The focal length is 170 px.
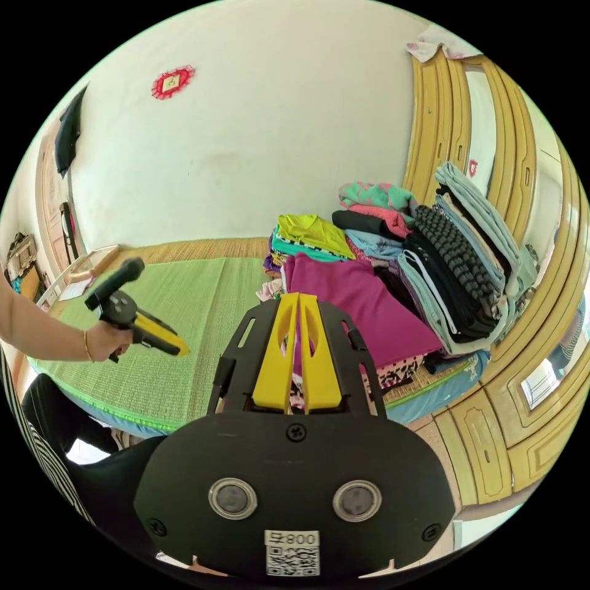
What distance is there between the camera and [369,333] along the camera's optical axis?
0.933 feet

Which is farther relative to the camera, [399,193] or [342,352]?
[399,193]

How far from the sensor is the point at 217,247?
82.2 centimetres

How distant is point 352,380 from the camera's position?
6.6 cm

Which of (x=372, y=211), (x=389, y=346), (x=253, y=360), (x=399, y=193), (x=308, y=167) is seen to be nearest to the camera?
(x=253, y=360)

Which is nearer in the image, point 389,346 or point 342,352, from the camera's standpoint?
point 342,352

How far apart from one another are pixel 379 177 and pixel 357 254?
1.766 ft

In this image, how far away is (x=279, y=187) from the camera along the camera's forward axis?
744 mm

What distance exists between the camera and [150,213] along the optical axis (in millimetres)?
696

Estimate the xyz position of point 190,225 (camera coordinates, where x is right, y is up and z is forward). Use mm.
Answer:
(-567, 413, 803)

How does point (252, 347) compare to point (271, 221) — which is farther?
point (271, 221)

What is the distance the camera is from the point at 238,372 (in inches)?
2.68

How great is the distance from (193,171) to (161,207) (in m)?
0.270

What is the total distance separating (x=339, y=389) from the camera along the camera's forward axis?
63 mm

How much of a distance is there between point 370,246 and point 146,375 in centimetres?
84.0

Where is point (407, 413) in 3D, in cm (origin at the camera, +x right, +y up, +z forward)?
(25.3, -25.1, 28.2)

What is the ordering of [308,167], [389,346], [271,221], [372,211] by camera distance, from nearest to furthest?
[389,346]
[372,211]
[308,167]
[271,221]

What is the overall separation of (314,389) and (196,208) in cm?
100.2

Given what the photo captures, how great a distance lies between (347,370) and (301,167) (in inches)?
35.70

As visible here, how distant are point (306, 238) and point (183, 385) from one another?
1.899 ft

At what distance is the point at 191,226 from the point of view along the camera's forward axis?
807 mm

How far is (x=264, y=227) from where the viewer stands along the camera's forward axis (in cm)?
88.2

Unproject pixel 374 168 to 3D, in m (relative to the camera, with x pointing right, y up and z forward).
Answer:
(0.429, 0.688, 0.688)
